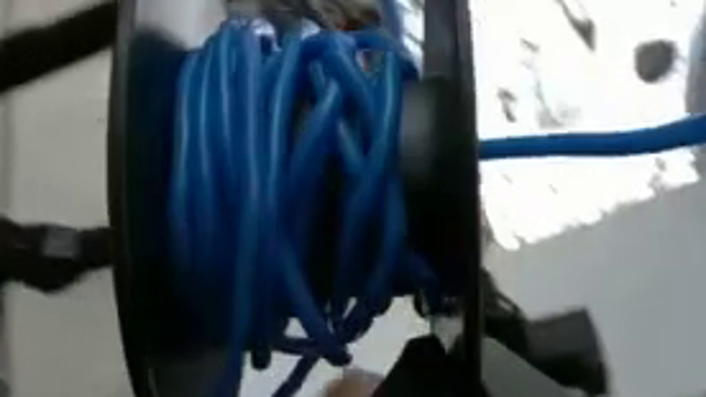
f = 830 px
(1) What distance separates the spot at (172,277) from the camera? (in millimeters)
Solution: Close to 111 millimeters.
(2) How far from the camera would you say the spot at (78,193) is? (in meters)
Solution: I'd say 3.331 meters.
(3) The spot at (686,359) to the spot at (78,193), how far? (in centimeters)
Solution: approx 255.1 centimeters
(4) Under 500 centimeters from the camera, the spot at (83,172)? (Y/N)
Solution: Y
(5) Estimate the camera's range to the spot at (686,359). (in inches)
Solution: Depth: 130.7 inches.
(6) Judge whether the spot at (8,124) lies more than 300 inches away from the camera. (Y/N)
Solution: N
